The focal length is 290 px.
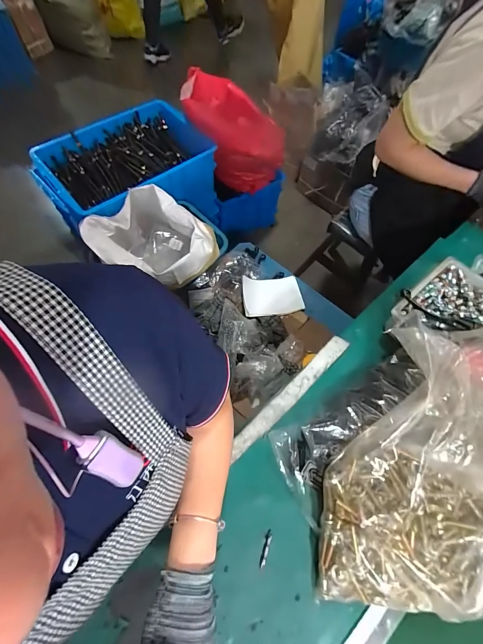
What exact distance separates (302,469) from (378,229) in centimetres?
84.5

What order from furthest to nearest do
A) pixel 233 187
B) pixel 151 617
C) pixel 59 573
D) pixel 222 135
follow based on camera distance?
pixel 233 187
pixel 222 135
pixel 151 617
pixel 59 573

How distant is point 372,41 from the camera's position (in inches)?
69.97

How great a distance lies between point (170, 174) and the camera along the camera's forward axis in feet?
3.29

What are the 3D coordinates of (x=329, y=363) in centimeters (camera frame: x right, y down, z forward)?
(16.4, 7.7, 53.5)

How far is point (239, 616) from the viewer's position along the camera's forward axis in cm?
39.0

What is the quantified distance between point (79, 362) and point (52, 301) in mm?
43

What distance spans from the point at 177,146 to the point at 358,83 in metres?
1.14

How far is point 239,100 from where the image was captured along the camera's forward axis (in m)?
1.29

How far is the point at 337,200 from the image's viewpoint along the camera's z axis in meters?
1.67

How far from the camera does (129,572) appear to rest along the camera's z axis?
1.312 ft

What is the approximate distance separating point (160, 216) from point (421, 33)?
1.88 meters

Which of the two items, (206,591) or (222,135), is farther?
(222,135)

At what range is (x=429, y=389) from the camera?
0.39 m

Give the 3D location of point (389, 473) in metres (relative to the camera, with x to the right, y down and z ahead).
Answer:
(0.217, 0.221, 0.420)

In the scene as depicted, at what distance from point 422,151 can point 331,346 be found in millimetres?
556

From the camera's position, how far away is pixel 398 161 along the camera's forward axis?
75.2 centimetres

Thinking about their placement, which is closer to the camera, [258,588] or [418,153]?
[258,588]

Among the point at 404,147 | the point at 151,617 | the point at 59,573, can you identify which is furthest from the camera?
the point at 404,147

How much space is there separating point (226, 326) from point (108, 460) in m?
0.65

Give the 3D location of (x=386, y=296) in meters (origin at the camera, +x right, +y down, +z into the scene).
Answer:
(0.300, -0.053, 0.593)

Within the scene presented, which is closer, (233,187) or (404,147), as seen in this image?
(404,147)

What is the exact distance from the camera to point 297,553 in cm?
41.7
